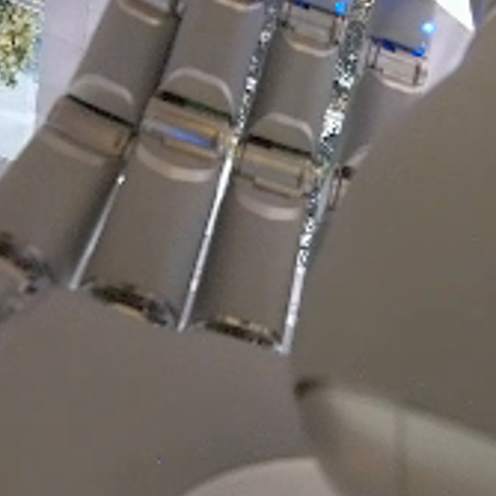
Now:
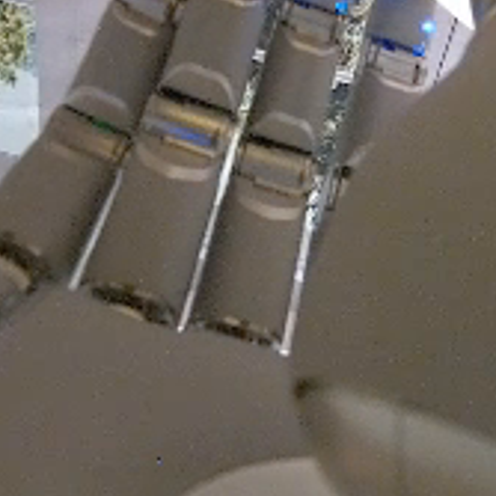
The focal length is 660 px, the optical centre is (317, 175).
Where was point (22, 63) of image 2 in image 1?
[24, 67]
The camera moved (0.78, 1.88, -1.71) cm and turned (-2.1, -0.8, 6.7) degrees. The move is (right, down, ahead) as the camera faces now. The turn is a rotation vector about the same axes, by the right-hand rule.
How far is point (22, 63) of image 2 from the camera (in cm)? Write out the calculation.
Match in image 1: (24, 67)
Lens distortion: small, but non-square pixels can throw off triangulation
Depth: about 75.4 cm
